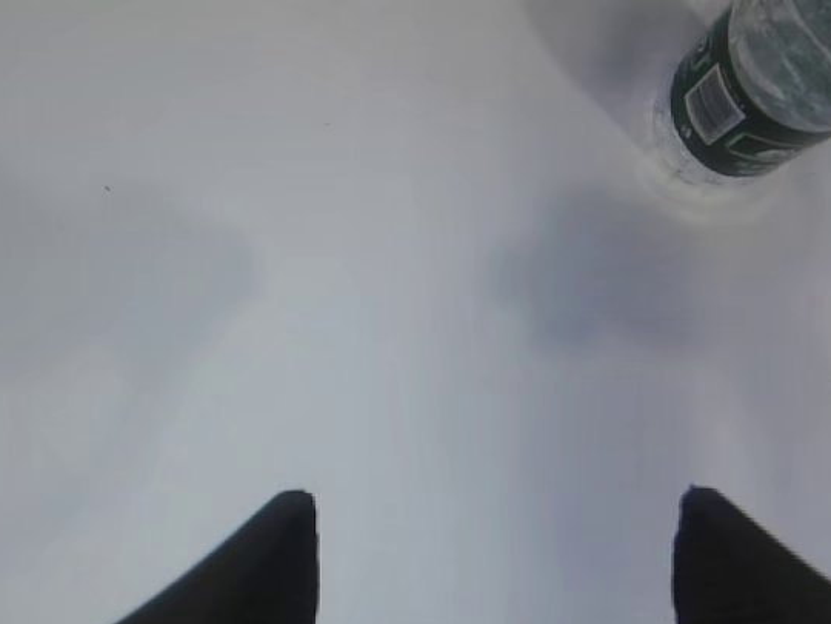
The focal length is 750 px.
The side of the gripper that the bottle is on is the right.
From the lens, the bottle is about 23 centimeters away.
